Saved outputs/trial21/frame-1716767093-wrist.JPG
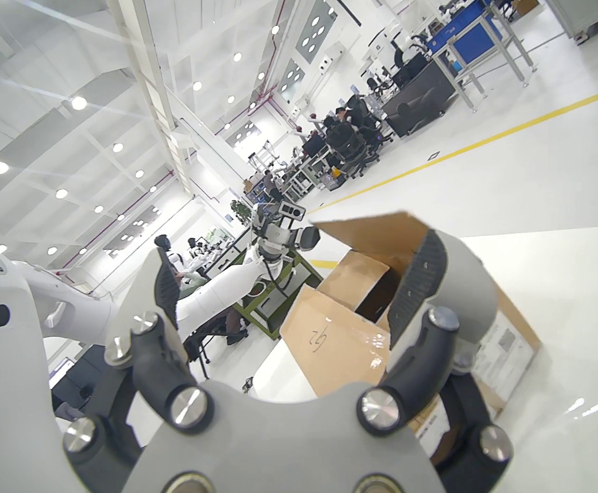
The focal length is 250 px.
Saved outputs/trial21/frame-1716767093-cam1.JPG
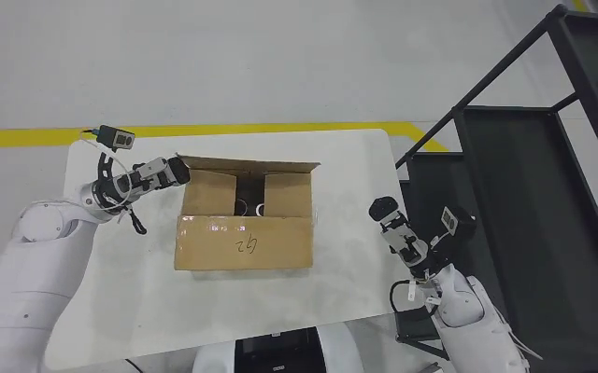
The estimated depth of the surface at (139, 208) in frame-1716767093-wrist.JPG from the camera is six hundred twenty-nine centimetres.
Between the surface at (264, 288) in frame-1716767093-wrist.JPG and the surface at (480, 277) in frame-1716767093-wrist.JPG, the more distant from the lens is the surface at (264, 288) in frame-1716767093-wrist.JPG.
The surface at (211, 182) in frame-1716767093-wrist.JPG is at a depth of six hundred thirty centimetres.
